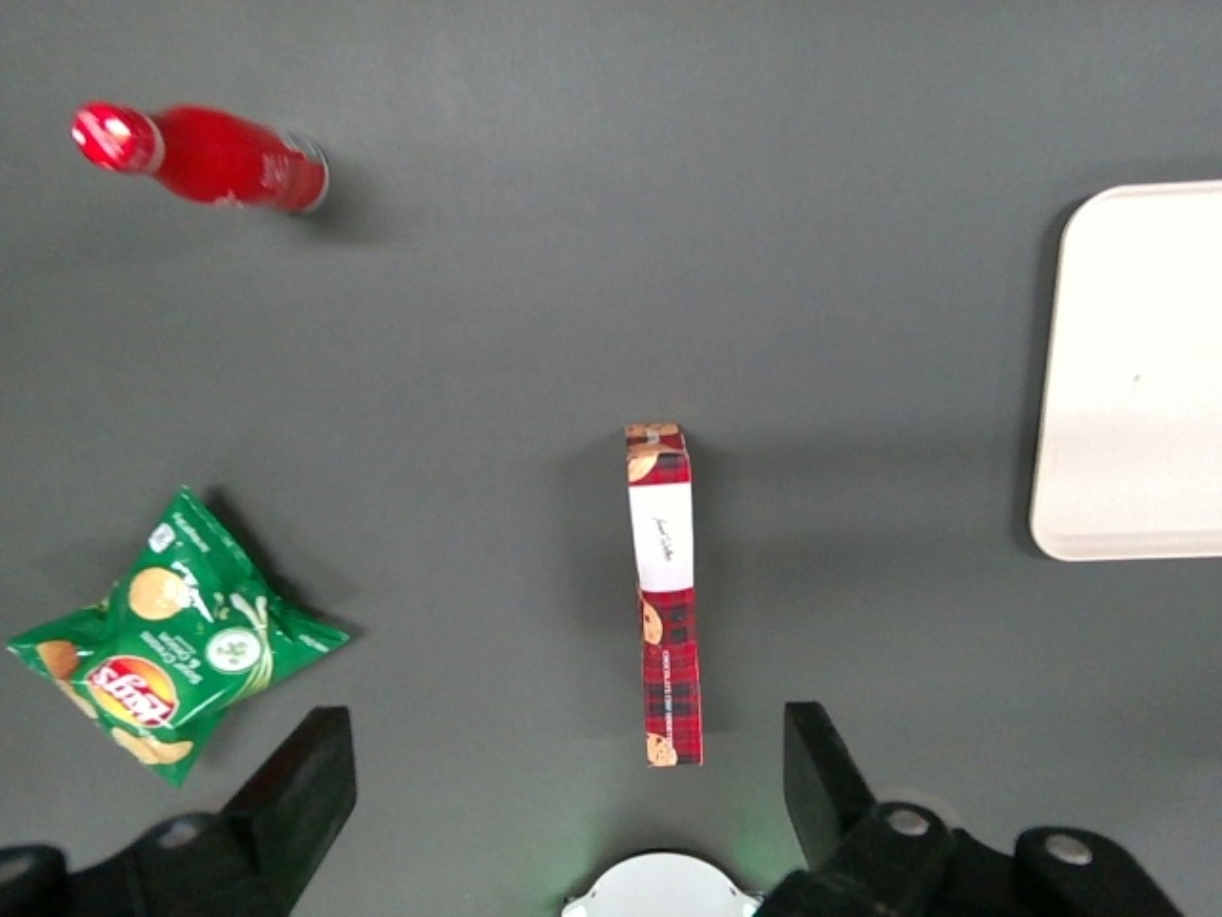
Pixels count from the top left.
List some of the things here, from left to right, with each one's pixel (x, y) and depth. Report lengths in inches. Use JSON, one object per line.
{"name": "green chip bag", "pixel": [193, 631], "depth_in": 21.3}
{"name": "red bottle", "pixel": [212, 157], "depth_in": 15.0}
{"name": "red plaid cookie box", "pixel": [659, 467], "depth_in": 18.4}
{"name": "white tray", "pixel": [1129, 459], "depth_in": 21.2}

